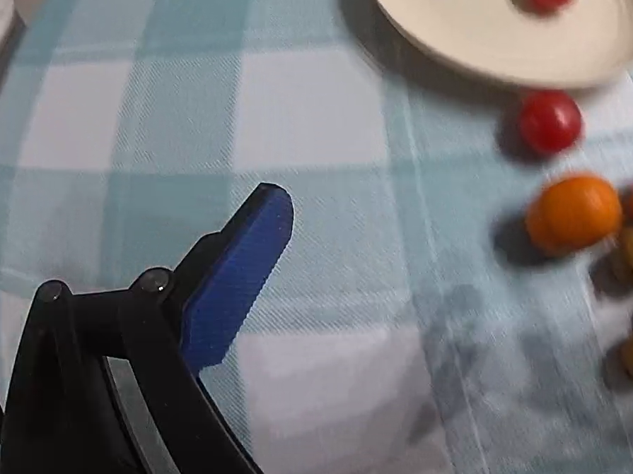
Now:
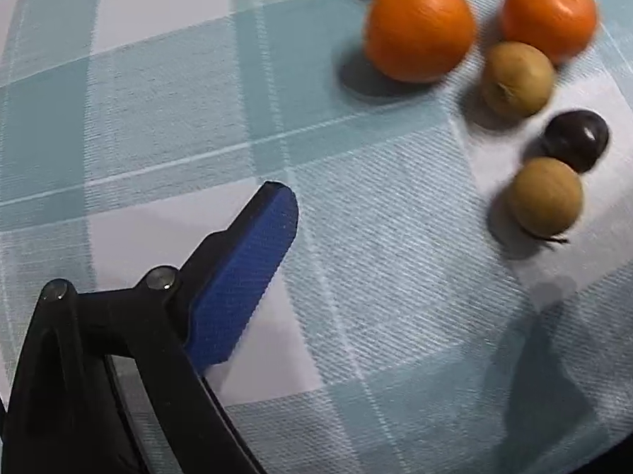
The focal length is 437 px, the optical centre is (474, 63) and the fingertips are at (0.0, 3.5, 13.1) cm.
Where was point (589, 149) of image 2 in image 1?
out of view
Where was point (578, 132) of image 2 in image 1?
out of view
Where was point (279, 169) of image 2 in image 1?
[439, 320]
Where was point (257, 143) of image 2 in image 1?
[419, 295]
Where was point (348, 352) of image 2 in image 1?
[483, 463]
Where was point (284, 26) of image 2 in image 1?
[439, 184]
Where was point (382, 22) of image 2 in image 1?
[548, 213]
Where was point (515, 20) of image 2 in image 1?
out of view
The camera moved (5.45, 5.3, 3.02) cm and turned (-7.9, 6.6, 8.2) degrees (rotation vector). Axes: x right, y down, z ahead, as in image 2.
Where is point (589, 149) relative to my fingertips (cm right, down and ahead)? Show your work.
Same point in image 1: out of view, so can't triangulate
Depth ≈ 15.9 cm
Right of the camera ≈ 4.4 cm
Down from the camera ≈ 3.3 cm
From the fingertips = (right, down, depth) - fingertips = (4.4, 3.3, 15.9) - (0.0, 3.5, 13.1) = (4.4, -0.2, 2.8) cm
If I closed now, would that point be between the fingertips? no
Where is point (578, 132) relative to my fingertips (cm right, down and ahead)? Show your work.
Same point in image 1: out of view, so can't triangulate
Depth ≈ 16.0 cm
Right of the camera = (x - centre x) · depth / focal length = (578 - 474) · 16.0 / 437 = 3.8 cm
Down from the camera = (y - centre y) · depth / focal length = (132 - 63) · 16.0 / 437 = 2.5 cm
From the fingertips = (right, down, depth) - fingertips = (3.8, 2.5, 16.0) - (0.0, 3.5, 13.1) = (3.8, -1.0, 2.9) cm
If I closed now, would that point be between the fingertips? no
